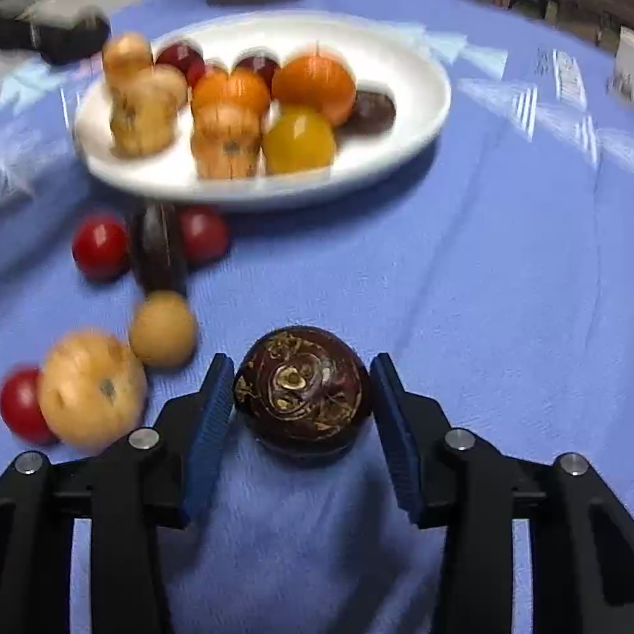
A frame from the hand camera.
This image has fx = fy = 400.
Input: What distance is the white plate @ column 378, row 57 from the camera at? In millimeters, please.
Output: 286 millimeters.
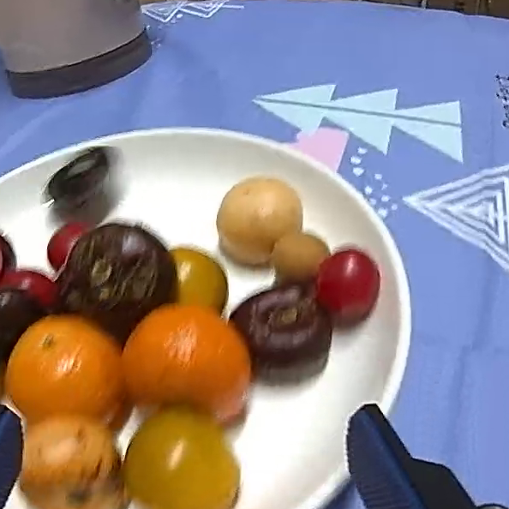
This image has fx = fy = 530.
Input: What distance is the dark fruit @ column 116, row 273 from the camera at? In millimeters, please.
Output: 188 millimeters.
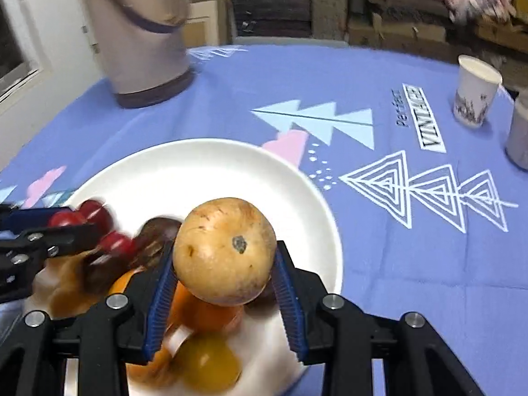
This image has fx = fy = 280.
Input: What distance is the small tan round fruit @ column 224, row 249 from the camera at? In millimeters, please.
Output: 97 millimeters.
